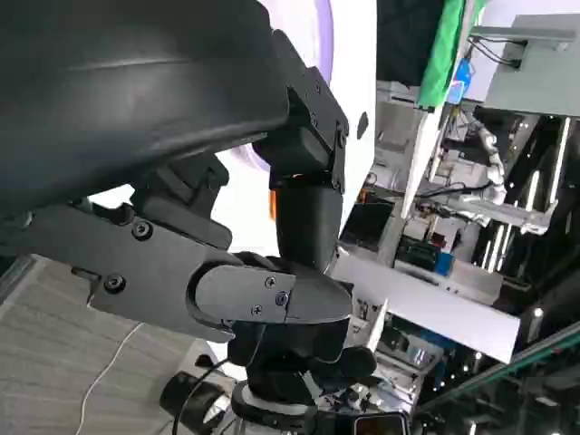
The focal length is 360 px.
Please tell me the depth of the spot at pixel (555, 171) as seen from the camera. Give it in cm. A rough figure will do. The camera is 429 centimeters from the spot at pixel (555, 171).
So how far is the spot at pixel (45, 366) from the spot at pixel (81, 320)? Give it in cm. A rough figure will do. Estimated: 18 centimeters.
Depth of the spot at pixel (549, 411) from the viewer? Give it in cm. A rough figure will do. Around 381 centimeters.
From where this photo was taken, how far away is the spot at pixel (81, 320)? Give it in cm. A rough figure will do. The spot at pixel (81, 320) sits about 134 centimeters away.
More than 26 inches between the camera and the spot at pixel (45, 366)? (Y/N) Y
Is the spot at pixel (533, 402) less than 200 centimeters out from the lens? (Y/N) N
